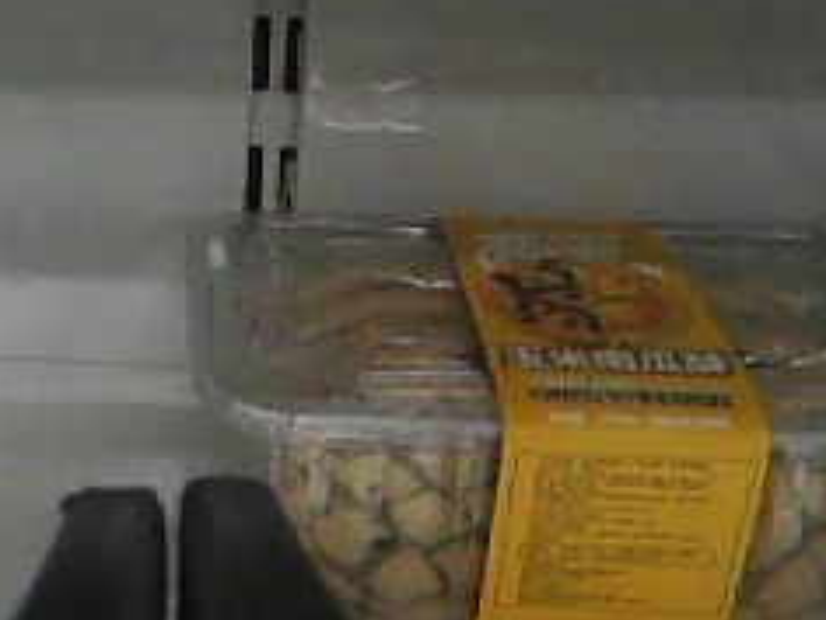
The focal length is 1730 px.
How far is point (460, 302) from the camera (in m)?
0.560
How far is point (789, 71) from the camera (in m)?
0.611
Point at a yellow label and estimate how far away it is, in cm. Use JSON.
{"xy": [596, 425], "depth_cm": 48.3}
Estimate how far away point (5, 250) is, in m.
0.647
